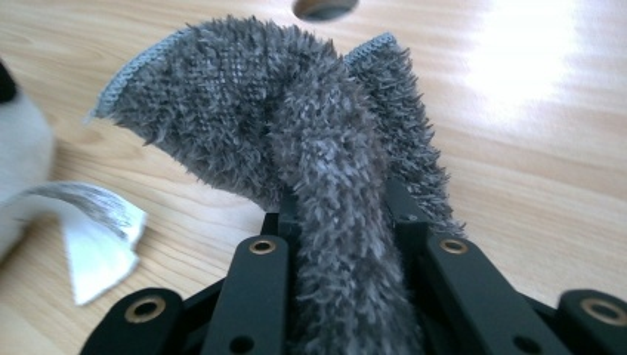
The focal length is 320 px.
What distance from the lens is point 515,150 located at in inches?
5.86

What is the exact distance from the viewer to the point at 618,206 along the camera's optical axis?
0.419 feet

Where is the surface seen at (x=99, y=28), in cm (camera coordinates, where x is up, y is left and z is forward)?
(13.1, 18.8, 28.1)

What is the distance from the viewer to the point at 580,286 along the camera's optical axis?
0.116 meters

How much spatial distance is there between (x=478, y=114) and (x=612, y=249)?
78 millimetres

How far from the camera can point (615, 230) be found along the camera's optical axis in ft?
0.404

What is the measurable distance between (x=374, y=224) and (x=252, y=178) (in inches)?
1.84

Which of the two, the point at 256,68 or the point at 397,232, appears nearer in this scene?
the point at 397,232

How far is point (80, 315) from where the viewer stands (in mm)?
144

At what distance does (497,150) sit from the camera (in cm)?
15.1

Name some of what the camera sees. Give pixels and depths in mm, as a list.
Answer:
- cloth (296, 126): 90 mm
- tag (92, 240): 164 mm

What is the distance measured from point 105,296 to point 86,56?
8.28 inches

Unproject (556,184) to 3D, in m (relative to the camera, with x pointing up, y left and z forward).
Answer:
(-0.003, -0.105, 0.137)

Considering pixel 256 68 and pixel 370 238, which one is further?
pixel 256 68

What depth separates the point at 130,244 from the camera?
15.7cm

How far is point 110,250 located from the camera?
15.9 cm

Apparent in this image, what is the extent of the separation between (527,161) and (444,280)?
0.114 meters

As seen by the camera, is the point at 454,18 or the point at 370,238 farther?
the point at 454,18
